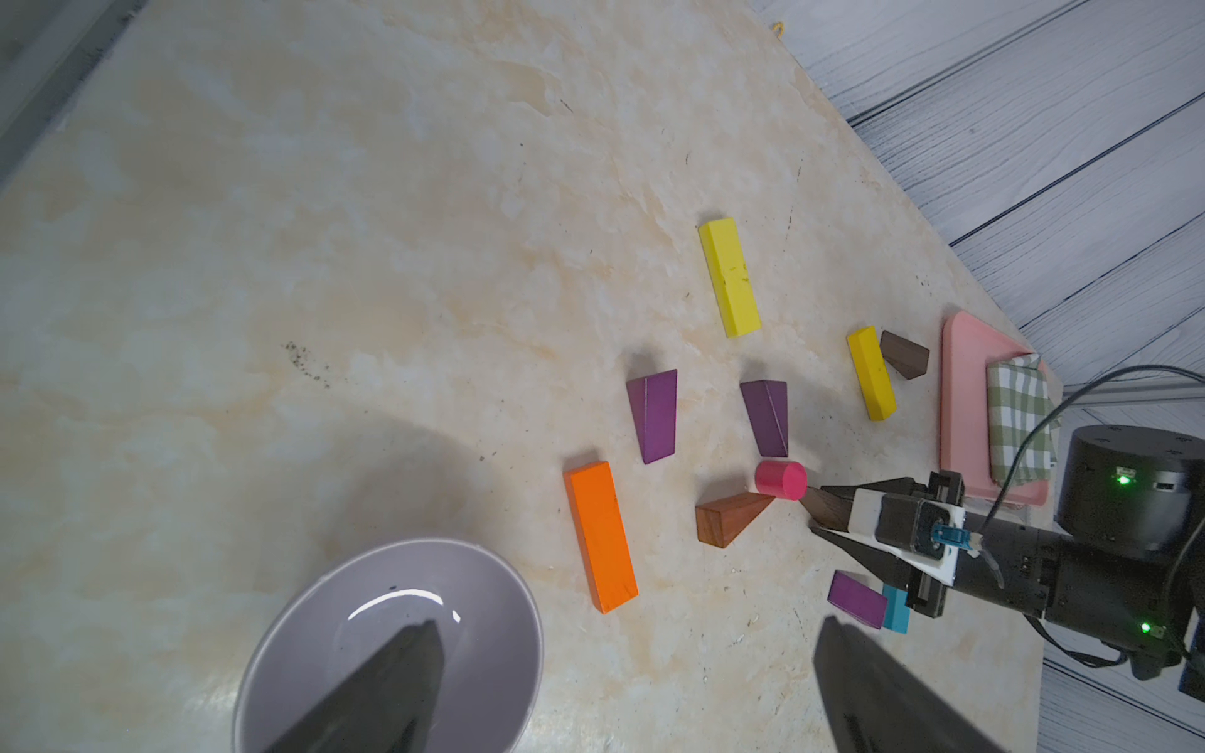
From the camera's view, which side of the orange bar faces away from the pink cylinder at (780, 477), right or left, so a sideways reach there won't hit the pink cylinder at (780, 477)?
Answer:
left
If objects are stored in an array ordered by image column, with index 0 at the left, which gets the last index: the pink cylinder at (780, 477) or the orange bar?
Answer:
the pink cylinder
